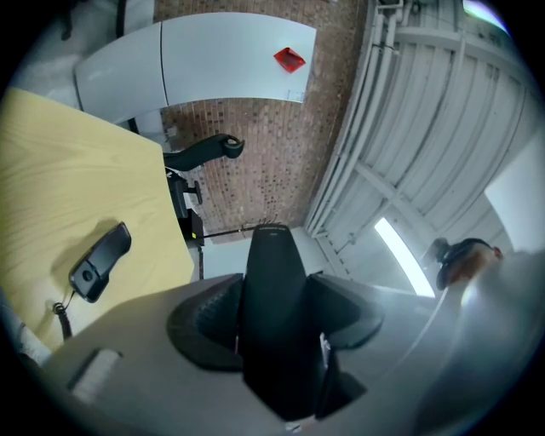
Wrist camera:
Give me the direct distance from point (x=231, y=217) to point (x=240, y=195).
(A) 0.9 ft
(B) 1.6 ft
B

How far away does point (x=290, y=152) sit from the point where this was shot?
(A) 8.2 ft
(B) 5.0 ft
(C) 21.5 ft
(D) 13.3 ft
B

For this image, determine the depth of point (x=231, y=217).
(A) 6.9 ft
(B) 4.7 ft
(C) 2.2 ft
(D) 3.2 ft
A

Along the viewing direction, how far away is point (x=240, y=195)?
(A) 6.0 ft
(B) 1.6 ft
(C) 0.9 ft
(D) 3.1 ft
A

Can you estimate how far point (x=384, y=194) is from point (x=259, y=138)?
(A) 3.6 ft
(B) 5.2 ft
B

At what distance from the camera does point (x=259, y=138) appear?
(A) 4.2 ft
(B) 14.7 ft
(C) 7.9 ft
A

Out of point (x=175, y=152) and point (x=326, y=227), which one is the farther away?
(A) point (x=326, y=227)
(B) point (x=175, y=152)
A

